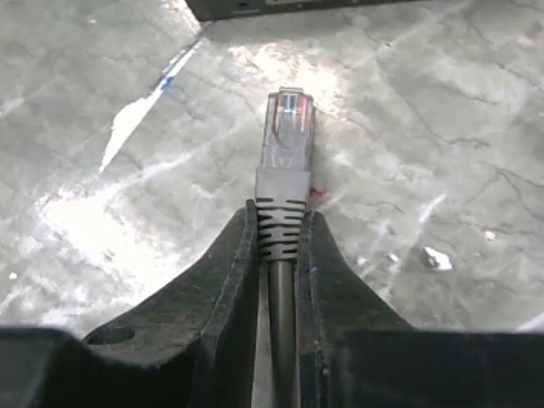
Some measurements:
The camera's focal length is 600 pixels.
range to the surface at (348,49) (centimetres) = 15.8
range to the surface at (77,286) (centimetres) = 16.2
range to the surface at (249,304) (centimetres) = 9.1
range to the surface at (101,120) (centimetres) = 16.4
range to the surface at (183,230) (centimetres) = 16.0
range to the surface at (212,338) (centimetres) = 7.5
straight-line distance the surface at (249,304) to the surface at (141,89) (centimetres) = 9.1
